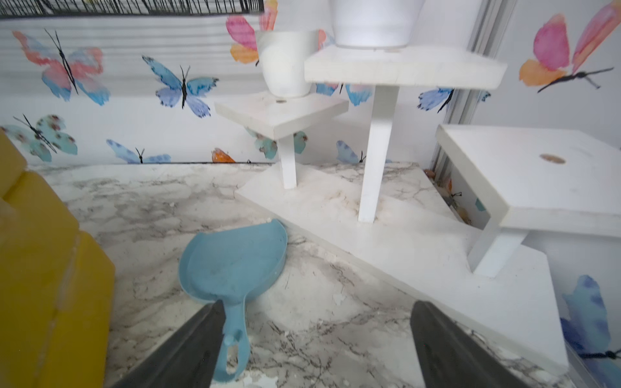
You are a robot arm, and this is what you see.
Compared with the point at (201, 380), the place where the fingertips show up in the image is higher.
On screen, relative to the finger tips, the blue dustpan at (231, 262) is higher.
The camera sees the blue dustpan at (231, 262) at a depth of 302 mm.
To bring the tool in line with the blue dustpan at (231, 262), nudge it left.
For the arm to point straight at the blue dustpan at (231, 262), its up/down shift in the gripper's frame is 128 mm down.
